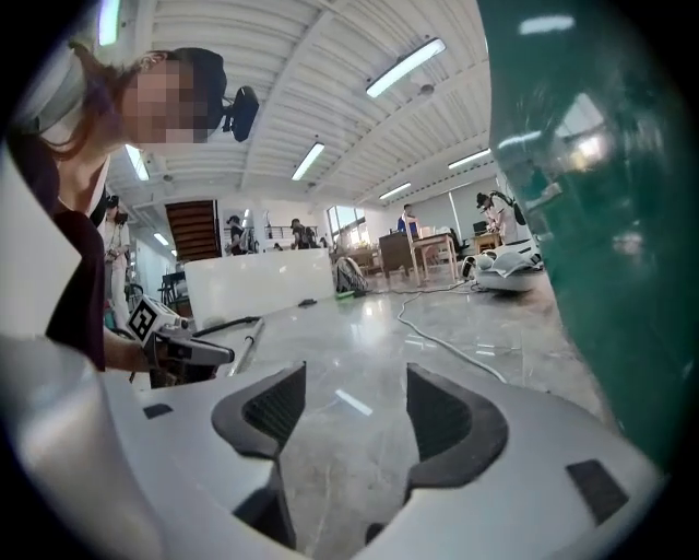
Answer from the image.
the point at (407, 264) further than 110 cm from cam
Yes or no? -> Yes
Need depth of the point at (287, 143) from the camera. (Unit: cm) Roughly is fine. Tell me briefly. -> From the viewpoint of this photo, the point at (287, 143) is 251 cm away.
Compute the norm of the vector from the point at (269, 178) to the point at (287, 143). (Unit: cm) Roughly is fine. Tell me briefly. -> The point at (287, 143) lies at a distance from the point at (269, 178) of about 141 cm.
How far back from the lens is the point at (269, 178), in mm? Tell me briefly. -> The point at (269, 178) lies at roughly 3605 mm from the camera.
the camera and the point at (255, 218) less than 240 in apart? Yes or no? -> Yes
